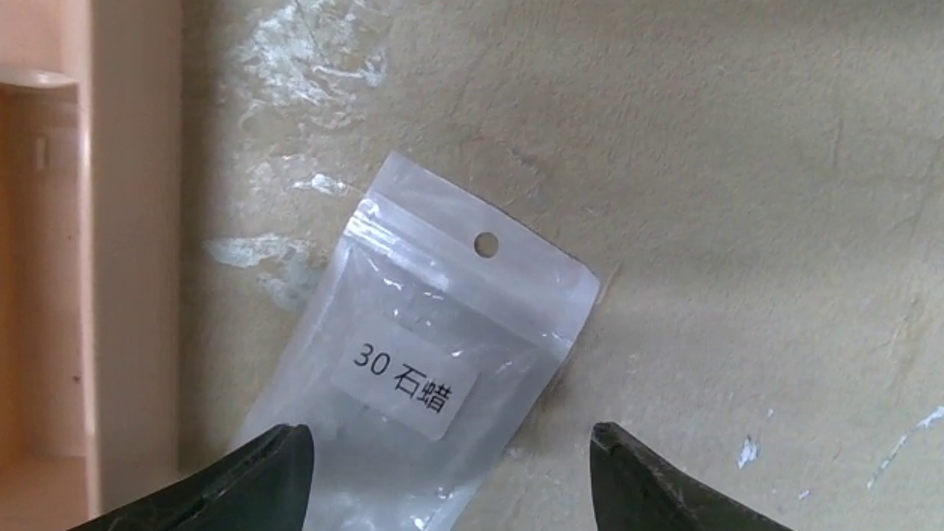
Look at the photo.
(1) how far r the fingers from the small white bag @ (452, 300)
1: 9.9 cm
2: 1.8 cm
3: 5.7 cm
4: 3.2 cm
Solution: 4: 3.2 cm
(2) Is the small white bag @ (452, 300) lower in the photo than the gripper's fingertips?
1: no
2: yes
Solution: 1: no
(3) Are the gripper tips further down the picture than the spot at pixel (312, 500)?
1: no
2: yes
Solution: 1: no
